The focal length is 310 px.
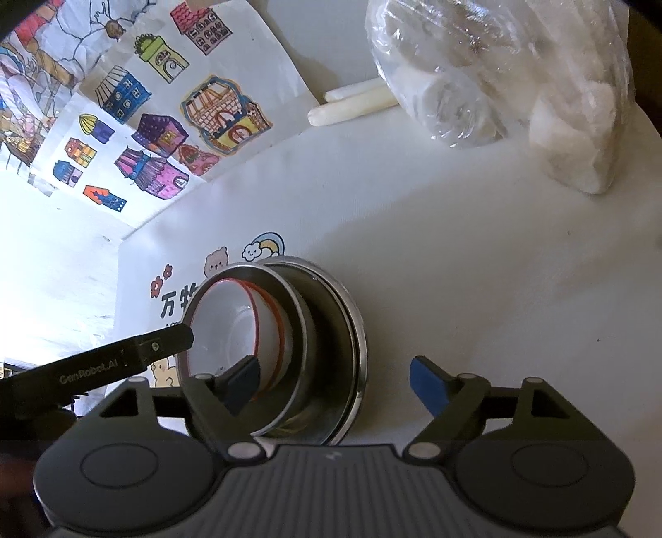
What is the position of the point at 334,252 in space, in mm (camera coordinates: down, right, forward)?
(-29, -2, 250)

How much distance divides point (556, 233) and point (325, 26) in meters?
0.256

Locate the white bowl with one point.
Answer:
(232, 327)

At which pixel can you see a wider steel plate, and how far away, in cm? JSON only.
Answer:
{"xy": [357, 331], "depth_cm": 18.9}

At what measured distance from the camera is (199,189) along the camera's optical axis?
382 mm

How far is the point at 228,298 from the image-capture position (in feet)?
0.655

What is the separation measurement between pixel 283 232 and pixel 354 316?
5.08 inches

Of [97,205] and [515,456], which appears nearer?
[515,456]

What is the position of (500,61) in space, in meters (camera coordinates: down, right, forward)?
(-0.143, 0.103, 0.134)

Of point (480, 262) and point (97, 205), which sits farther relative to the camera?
point (97, 205)

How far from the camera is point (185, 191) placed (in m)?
0.384

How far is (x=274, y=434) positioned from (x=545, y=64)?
0.932ft

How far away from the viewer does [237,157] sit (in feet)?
1.124

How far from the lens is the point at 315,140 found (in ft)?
0.987

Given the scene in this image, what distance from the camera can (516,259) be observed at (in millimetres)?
181

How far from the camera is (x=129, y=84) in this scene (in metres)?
0.209

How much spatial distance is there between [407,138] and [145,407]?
0.896 feet

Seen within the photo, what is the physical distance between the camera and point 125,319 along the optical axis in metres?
0.395

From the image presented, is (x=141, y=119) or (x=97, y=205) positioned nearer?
(x=141, y=119)
